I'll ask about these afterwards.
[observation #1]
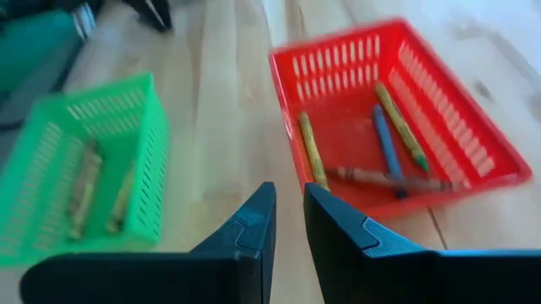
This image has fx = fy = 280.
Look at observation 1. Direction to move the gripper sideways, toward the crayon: right.
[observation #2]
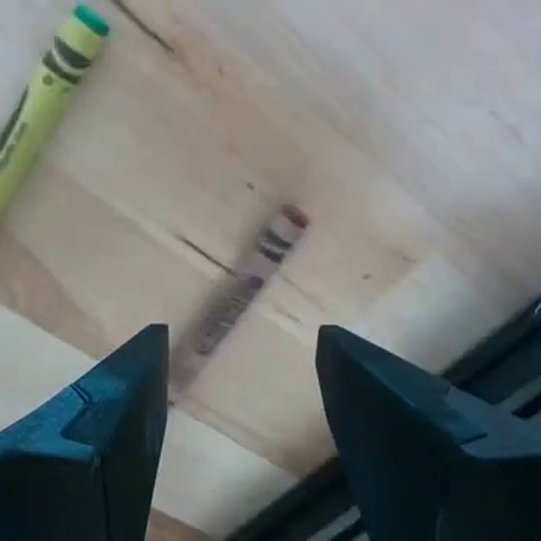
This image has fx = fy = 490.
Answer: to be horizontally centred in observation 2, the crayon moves right.
